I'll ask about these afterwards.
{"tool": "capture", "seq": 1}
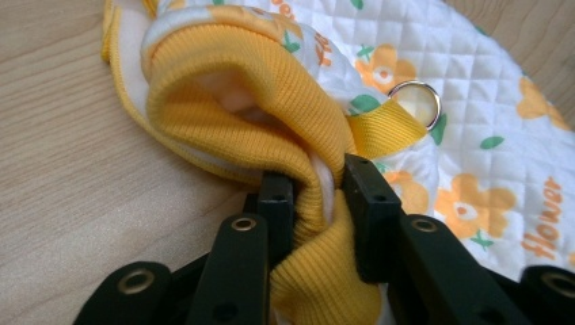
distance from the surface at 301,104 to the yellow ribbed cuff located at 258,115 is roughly 1.4 cm
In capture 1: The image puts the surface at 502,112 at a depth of 12.1 cm.
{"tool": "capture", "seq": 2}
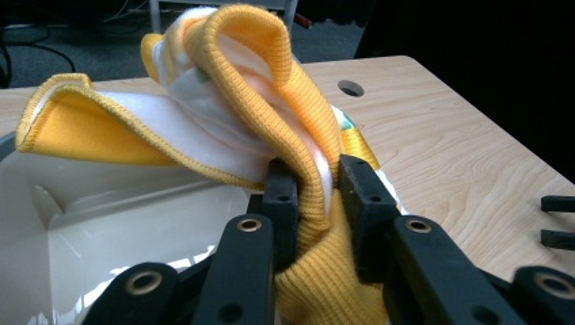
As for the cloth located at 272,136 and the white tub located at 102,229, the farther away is the white tub.
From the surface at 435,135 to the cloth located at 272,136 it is 47.1 cm.
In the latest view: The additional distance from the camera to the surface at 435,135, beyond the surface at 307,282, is 41.4 cm.
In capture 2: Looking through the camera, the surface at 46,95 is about 9.9 cm away.
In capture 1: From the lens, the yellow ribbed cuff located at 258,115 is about 8.9 cm away.
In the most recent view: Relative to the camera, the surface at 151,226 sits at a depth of 26.8 cm.
